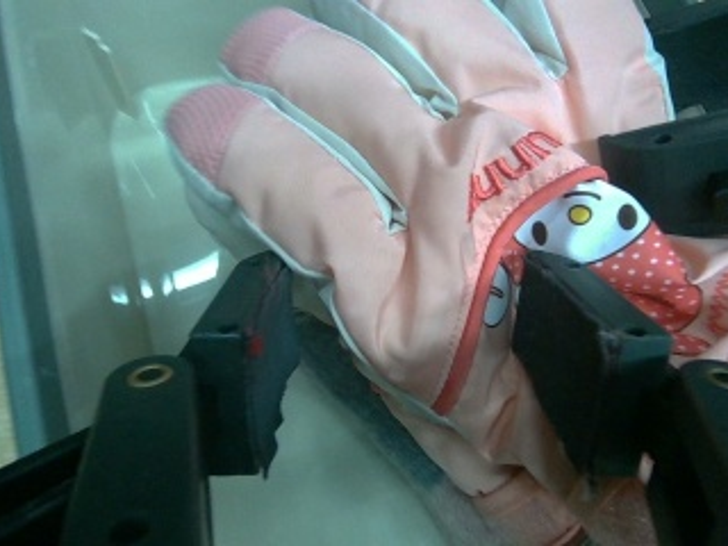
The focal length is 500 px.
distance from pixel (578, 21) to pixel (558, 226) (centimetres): 4
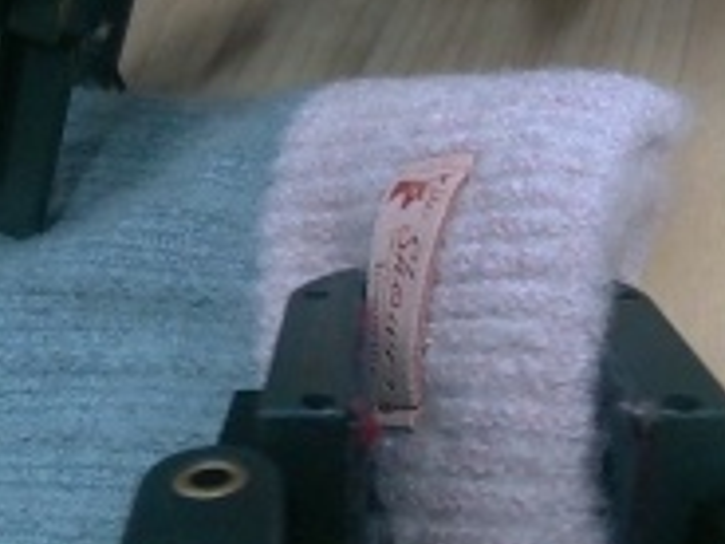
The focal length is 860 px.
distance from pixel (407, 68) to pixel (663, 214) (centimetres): 6
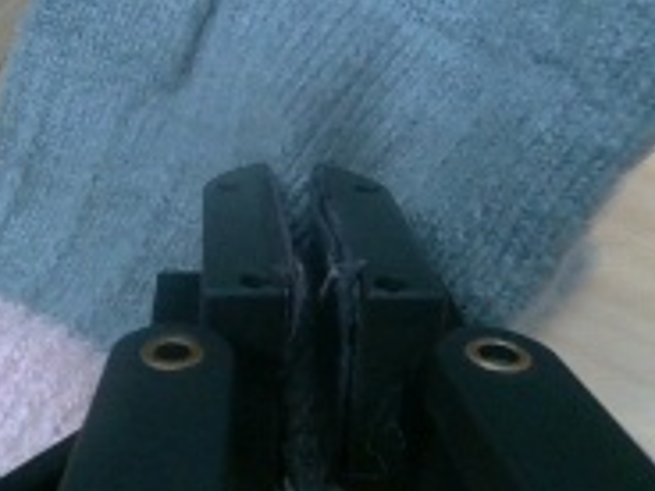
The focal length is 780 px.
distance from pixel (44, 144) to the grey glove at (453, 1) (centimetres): 6
